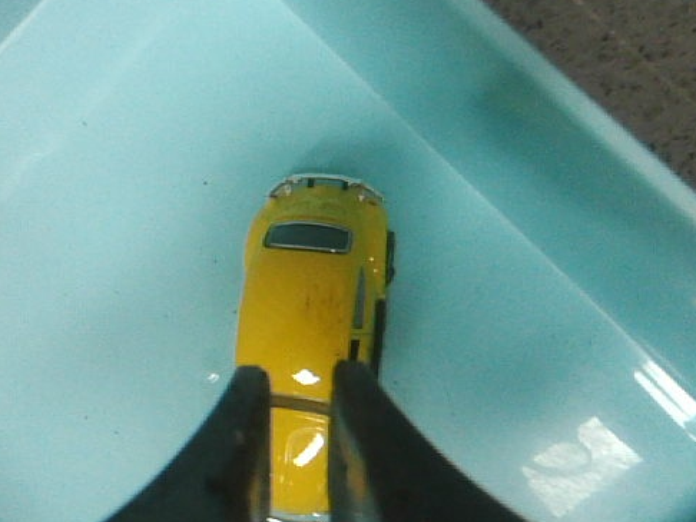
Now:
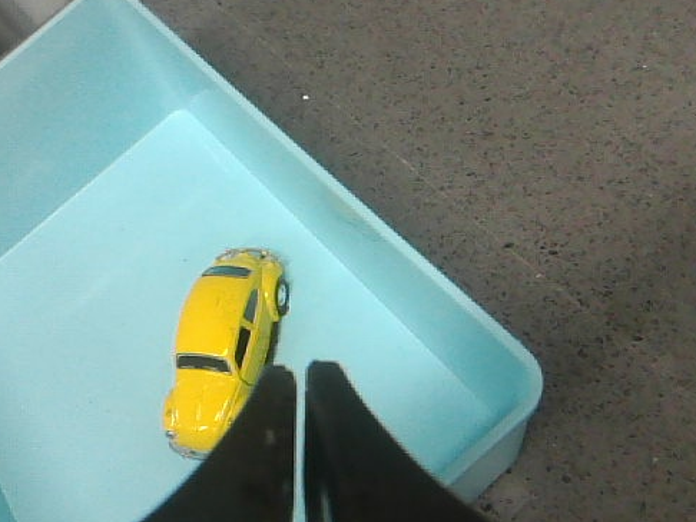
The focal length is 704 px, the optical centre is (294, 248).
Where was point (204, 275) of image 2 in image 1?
[267, 243]
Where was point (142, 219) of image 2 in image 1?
[122, 102]
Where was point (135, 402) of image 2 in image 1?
[157, 417]
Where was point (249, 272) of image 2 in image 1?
[347, 237]
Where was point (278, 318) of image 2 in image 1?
[384, 292]
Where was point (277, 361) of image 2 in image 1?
[383, 363]
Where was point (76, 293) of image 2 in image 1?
[29, 232]
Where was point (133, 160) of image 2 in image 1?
out of view
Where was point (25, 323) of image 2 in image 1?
out of view
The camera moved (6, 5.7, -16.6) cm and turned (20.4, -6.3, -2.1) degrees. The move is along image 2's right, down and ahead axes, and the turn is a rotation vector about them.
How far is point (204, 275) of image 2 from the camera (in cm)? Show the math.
Match in image 1: (267, 243)
Lens distortion: small
Corrected for the turn = (267, 243) rotated by (-20.4, 6.3, 2.1) degrees = (341, 505)
Disparity in y = 505 - 275 = 230 px
Pixels from centre = 505 - 248 = 257 px
Depth = (focal length * move down - pixels from centre * move ahead) / disparity = (704 * 5.7 - 257 * (-16.6)) / 230 = (4012.8 - (-4266.2)) / 230 = 8279 / 230 = 36.0 cm
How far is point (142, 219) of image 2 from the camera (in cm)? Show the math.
Match in image 1: (122, 102)
Lens distortion: small
Corrected for the turn = (122, 102) rotated by (-20.4, 6.3, 2.1) degrees = (205, 351)
Disparity in y = 351 - 219 = 132 px
Pixels from centre = 351 - 248 = 103 px
Depth = (focal length * move down - pixels from centre * move ahead) / disparity = (704 * 5.7 - 103 * (-16.6)) / 132 = (4012.8 - (-1709.8)) / 132 = 5722.6 / 132 = 43.4 cm
